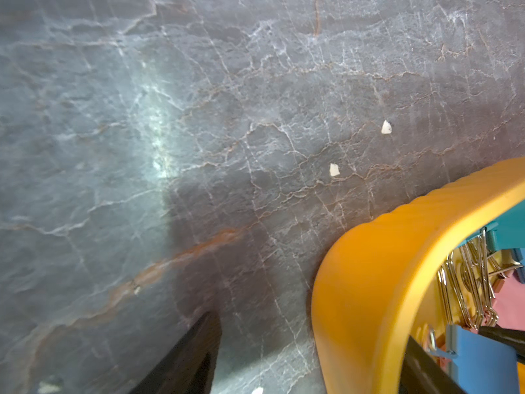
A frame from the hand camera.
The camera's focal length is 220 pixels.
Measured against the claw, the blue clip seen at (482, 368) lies right.
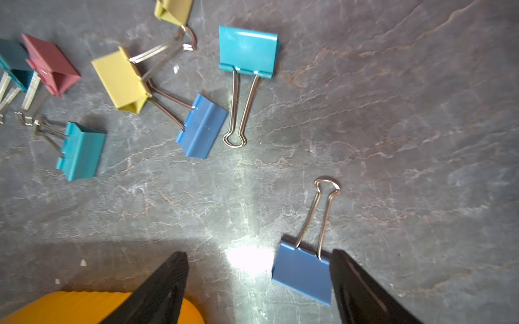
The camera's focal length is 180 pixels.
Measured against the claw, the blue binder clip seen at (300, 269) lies right.
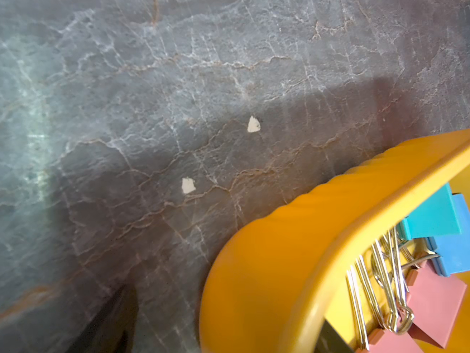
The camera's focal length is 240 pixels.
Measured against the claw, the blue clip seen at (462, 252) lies right.
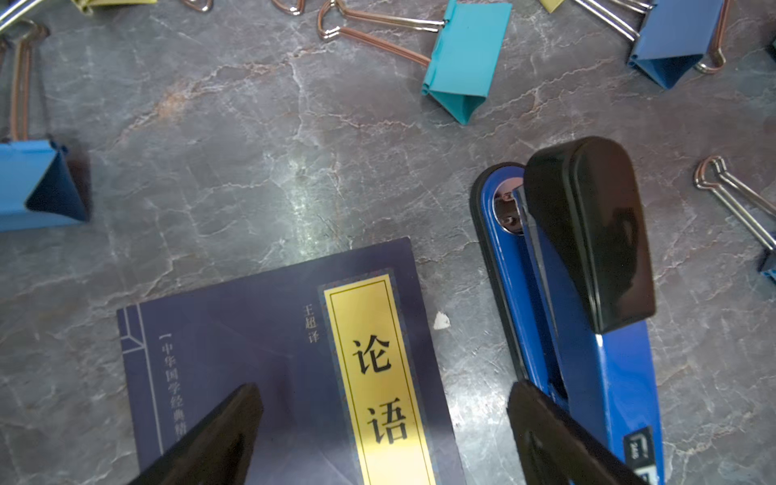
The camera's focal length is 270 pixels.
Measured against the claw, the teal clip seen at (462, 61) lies right.
